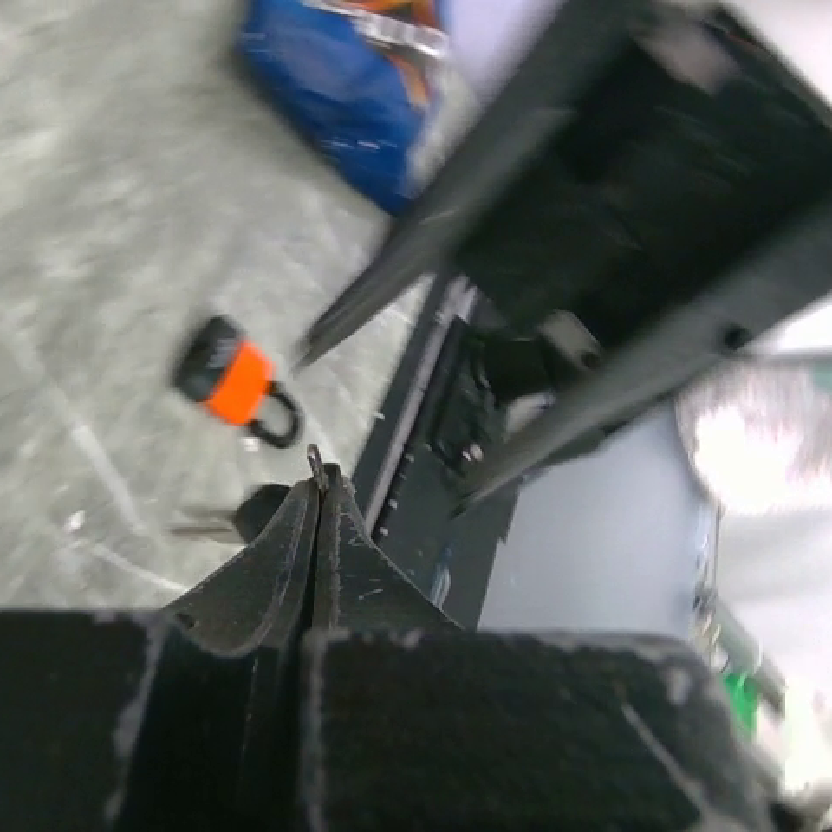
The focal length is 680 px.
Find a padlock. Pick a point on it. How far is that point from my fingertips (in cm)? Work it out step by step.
Where the fingertips would meet: at (326, 501), depth ≈ 14.9 cm
Padlock: at (222, 371), depth ≈ 34.5 cm
Ahead = object depth − fingertip depth = 34.5 − 14.9 = 19.6 cm
Right of the fingertips ≈ -6.0 cm
Down from the fingertips ≈ -4.2 cm
Total distance = √(ahead² + right² + down²) = √(19.6² + (-6.0)² + (-4.2)²) = 20.9 cm
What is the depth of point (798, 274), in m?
0.158
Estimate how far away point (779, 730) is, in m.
0.893
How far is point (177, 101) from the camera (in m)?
0.381
